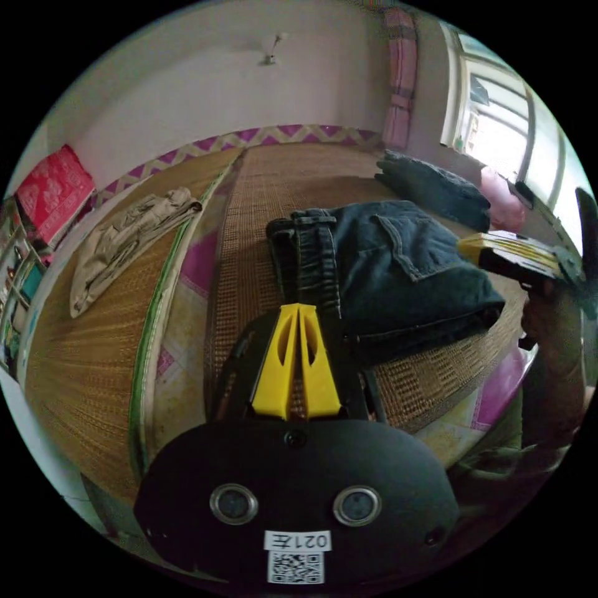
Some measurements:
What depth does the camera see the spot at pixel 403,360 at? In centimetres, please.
It's roughly 22.7 cm from the lens.
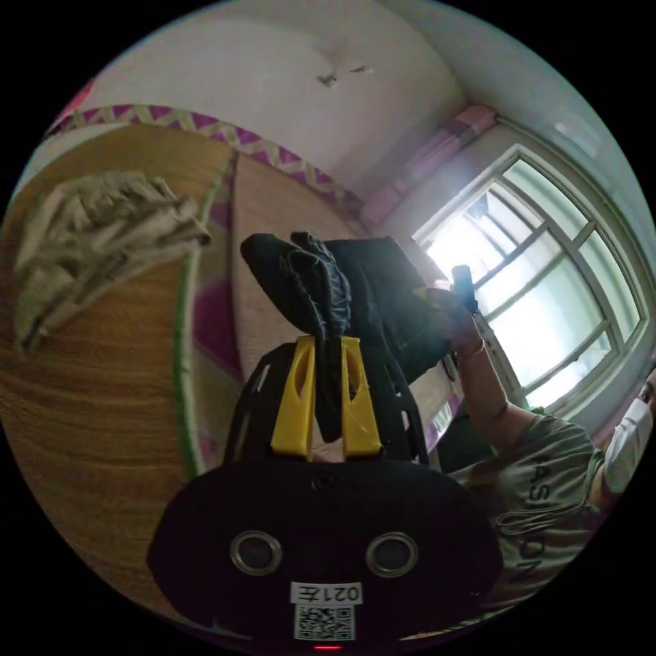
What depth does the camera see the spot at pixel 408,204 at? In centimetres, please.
It's roughly 188.5 cm from the lens.
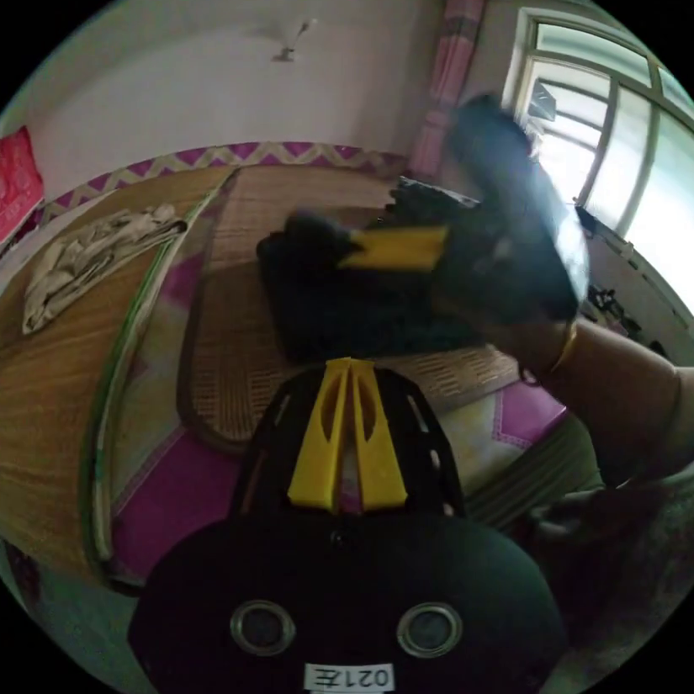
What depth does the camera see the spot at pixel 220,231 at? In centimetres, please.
It's roughly 56.1 cm from the lens.
